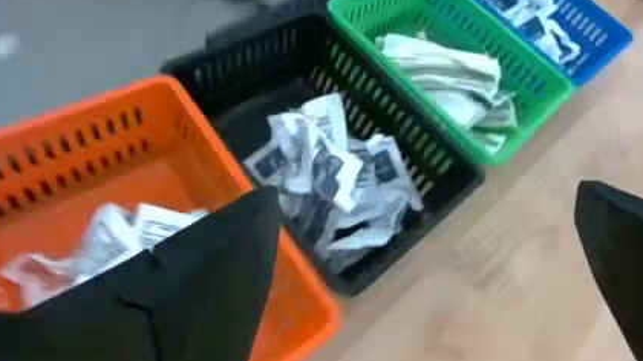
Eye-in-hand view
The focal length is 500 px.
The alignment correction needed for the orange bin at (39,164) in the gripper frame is 0.167 m to the left and 0.044 m down.
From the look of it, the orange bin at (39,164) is 0.226 m from the camera.
